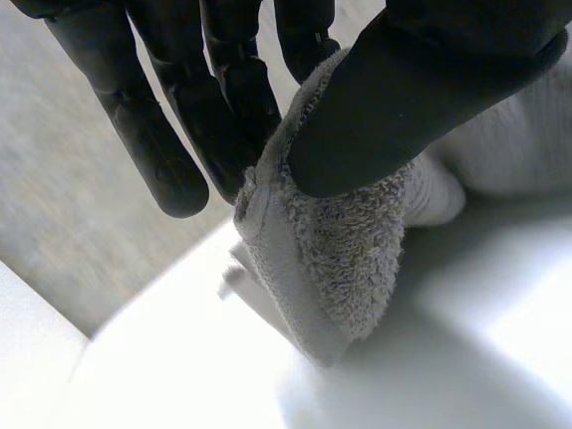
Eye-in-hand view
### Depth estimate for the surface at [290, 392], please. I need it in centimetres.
21.3 cm

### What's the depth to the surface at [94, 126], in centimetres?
58.4 cm

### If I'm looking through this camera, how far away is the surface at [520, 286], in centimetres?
17.1 cm

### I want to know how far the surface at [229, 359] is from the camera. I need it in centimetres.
28.3 cm

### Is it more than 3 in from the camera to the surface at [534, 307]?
yes

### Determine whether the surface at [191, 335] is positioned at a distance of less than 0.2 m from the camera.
no

